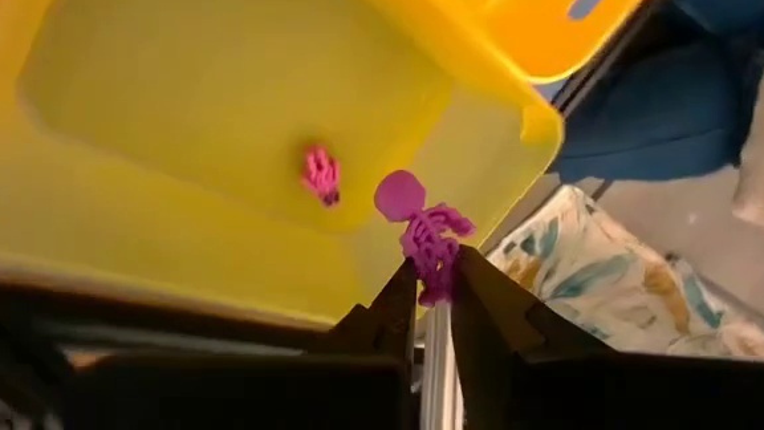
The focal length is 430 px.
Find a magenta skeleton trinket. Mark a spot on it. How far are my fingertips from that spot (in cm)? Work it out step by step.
Where the fingertips would meet: at (415, 270), depth ~ 11.0 cm
Magenta skeleton trinket: at (423, 222), depth ~ 9.9 cm
Forward = object depth - fingertip depth = 9.9 - 11.0 = -1.1 cm
Right of the fingertips ~ 0.1 cm
Down from the fingertips ~ -1.3 cm
Straight-line distance = sqrt(forward**2 + right**2 + down**2) = sqrt((-1.1)**2 + 0.1**2 + (-1.3)**2) = 1.7 cm
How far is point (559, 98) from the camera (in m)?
0.27
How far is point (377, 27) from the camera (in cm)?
19.2
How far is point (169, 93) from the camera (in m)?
0.17
